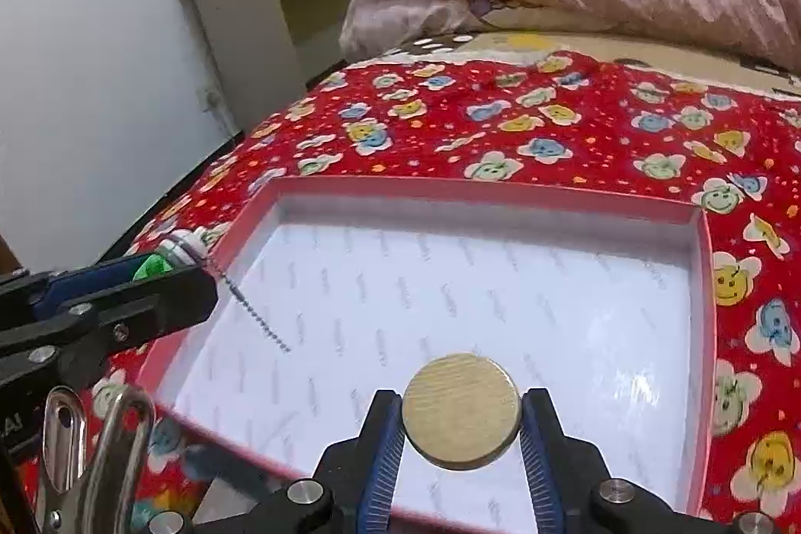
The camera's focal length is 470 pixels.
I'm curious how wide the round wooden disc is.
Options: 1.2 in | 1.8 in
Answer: 1.2 in
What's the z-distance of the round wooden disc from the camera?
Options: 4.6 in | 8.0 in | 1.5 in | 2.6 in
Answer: 4.6 in
